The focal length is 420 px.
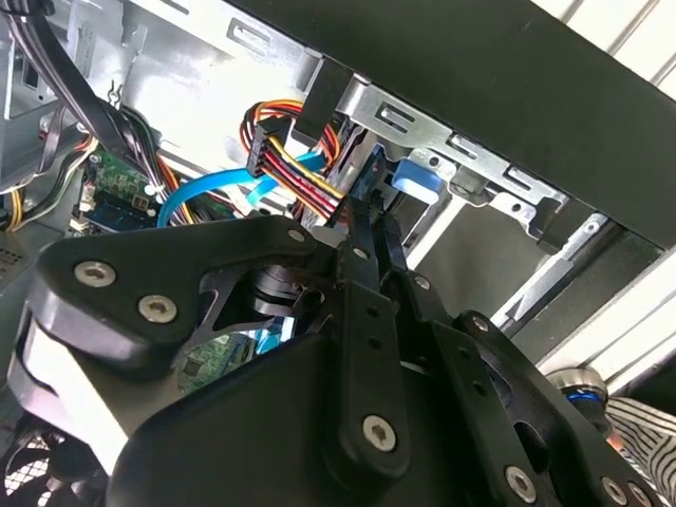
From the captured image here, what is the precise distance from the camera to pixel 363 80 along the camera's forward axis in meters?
0.119

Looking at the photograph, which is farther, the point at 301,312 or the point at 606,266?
the point at 606,266

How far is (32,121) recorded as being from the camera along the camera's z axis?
217 mm

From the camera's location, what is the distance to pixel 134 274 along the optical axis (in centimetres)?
7.4

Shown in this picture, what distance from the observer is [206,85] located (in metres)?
0.284

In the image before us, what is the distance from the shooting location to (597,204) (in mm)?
132

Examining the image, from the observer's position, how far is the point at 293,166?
15.1cm

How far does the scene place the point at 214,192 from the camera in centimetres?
26.7

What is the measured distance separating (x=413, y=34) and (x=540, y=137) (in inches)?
1.88

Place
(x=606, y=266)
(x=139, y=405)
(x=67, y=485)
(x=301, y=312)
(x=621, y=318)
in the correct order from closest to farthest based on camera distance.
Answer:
(x=139, y=405), (x=301, y=312), (x=606, y=266), (x=67, y=485), (x=621, y=318)

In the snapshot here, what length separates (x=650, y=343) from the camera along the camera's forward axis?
1.310ft

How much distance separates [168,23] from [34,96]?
9.6 cm

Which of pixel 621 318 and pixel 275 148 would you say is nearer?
pixel 275 148

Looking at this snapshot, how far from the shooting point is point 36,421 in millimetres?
341

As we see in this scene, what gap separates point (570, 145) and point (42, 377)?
0.462 feet

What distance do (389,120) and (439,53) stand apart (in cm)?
2.3

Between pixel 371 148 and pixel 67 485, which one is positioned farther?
pixel 67 485

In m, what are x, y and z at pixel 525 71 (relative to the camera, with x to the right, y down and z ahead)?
(0.051, -0.049, 0.112)

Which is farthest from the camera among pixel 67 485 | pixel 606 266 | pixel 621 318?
pixel 621 318

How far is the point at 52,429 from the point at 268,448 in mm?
377

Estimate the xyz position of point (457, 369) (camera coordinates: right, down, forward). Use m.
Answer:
(0.025, 0.024, 0.087)

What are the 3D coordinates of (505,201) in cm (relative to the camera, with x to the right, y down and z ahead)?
(6.1, -1.8, 15.0)

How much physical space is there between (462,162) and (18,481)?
1.266 feet
